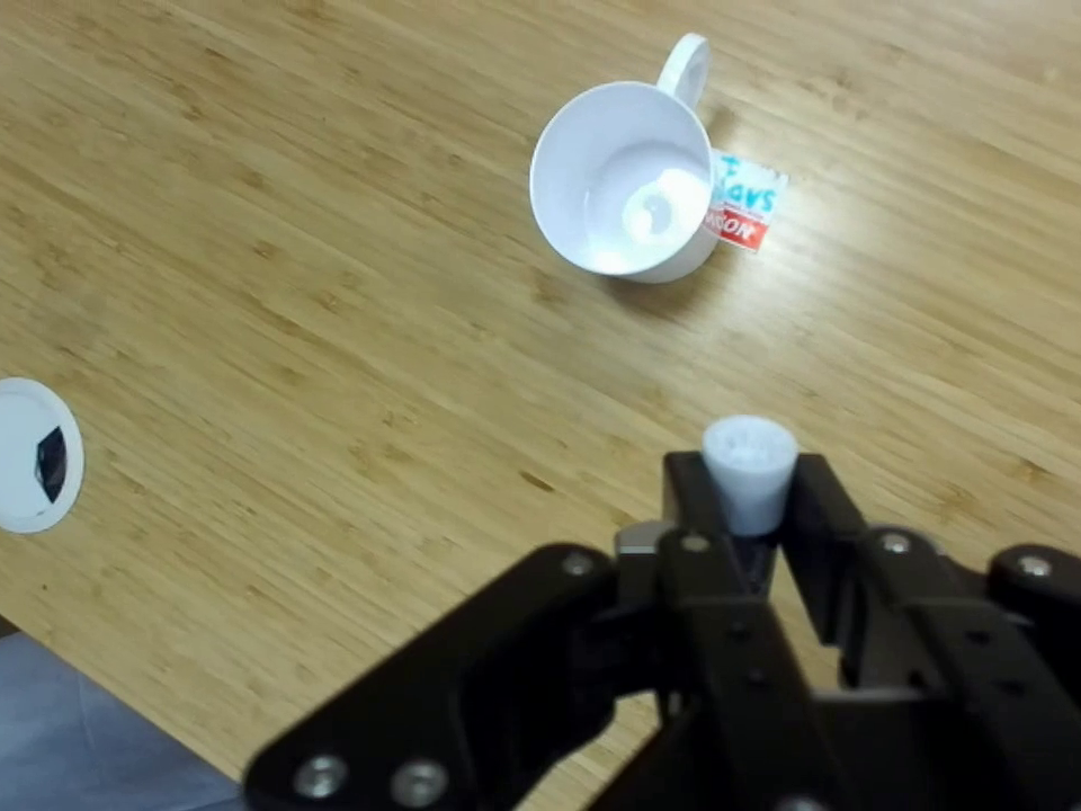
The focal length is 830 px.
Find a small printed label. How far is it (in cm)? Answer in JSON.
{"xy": [746, 202], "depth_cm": 38.4}
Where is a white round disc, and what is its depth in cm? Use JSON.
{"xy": [18, 456], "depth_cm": 49.3}
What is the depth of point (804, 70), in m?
0.374
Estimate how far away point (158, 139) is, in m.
0.461
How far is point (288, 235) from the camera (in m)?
0.444
